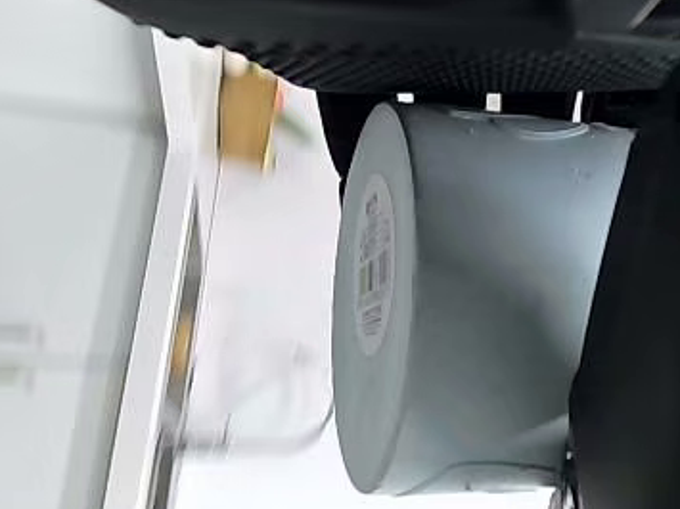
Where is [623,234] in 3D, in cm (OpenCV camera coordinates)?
(3.1, -0.2, 5.7)

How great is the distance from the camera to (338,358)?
0.118 metres

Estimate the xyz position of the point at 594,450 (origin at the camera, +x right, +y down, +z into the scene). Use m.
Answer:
(0.030, 0.023, 0.063)

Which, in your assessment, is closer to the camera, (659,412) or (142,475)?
(659,412)

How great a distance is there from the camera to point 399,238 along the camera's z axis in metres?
0.090

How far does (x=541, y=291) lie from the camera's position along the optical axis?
3.19 inches

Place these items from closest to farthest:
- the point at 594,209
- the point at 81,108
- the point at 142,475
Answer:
the point at 594,209 → the point at 142,475 → the point at 81,108

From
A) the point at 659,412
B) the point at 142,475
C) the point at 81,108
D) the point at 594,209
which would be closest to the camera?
the point at 659,412

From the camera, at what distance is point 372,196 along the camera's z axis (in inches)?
4.09

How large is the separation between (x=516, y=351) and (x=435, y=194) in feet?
0.087

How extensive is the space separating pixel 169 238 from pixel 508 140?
835 mm

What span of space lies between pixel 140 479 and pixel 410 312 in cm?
80.4

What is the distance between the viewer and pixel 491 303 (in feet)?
0.268

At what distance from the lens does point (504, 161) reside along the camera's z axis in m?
0.089

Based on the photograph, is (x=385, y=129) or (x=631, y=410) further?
(x=385, y=129)

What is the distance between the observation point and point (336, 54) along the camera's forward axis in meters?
0.079

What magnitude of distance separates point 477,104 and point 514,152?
0.062 feet

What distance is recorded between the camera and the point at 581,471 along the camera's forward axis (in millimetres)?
67

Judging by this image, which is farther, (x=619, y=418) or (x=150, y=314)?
(x=150, y=314)

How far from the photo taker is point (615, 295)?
5.9 cm

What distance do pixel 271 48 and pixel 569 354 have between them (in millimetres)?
59

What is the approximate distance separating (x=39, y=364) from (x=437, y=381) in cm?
85.7

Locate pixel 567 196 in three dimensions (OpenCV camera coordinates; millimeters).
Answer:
(36, -9, 85)
